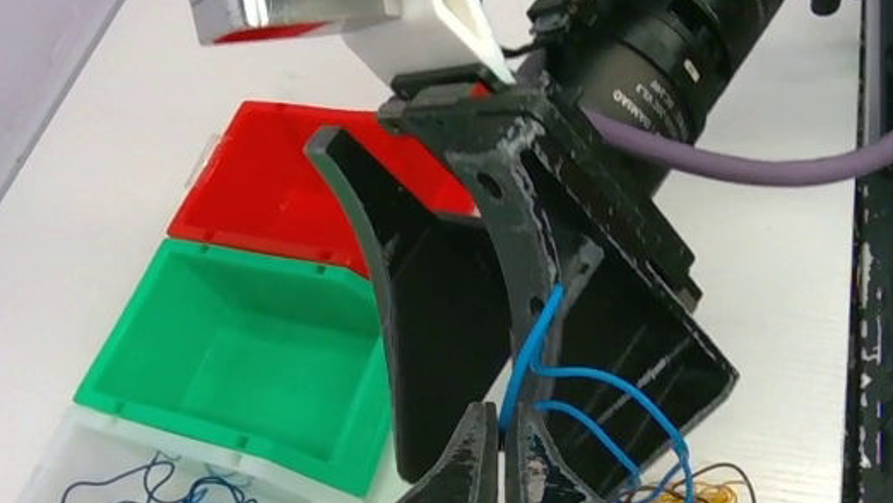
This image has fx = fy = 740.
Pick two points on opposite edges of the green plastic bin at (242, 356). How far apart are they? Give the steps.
Real size: about 11.8 cm
Opposite edges: (222, 444), (283, 259)
Apparent size = sqrt((283 - 222)^2 + (444 - 259)^2) = 195 px
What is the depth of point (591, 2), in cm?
21.4
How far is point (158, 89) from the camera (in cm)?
67.9
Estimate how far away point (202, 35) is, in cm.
16.6
